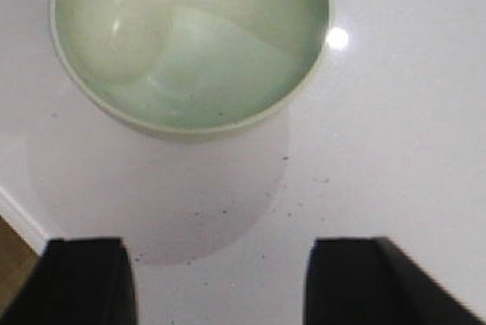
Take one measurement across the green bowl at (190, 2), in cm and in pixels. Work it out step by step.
Actual span ~ 12.8 cm
Edge pixels: (51, 14), (329, 14)
Span in the image = 329 - 51 = 278 px
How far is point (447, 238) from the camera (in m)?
0.342
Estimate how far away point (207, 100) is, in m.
0.358
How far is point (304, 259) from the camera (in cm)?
33.6
